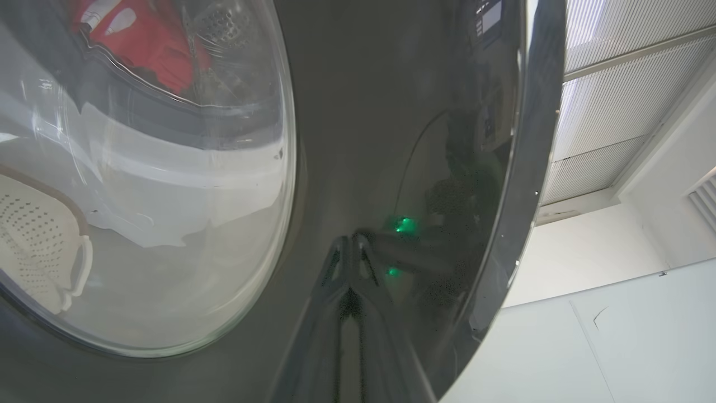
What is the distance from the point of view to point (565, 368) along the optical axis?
1015 mm

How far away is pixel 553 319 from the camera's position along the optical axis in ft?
3.631

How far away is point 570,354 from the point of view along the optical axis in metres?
1.026

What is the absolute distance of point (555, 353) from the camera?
1.052 m

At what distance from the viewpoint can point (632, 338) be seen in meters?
0.959

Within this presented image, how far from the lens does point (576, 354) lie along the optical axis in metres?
1.019

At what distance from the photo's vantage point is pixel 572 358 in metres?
1.019
